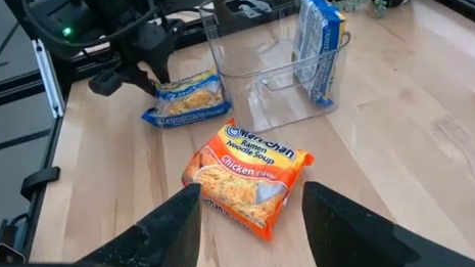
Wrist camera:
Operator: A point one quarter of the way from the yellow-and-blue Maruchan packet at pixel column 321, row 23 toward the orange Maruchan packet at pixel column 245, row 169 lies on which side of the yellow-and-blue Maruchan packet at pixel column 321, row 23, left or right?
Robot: left
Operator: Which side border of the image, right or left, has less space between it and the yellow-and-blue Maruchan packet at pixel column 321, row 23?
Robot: right
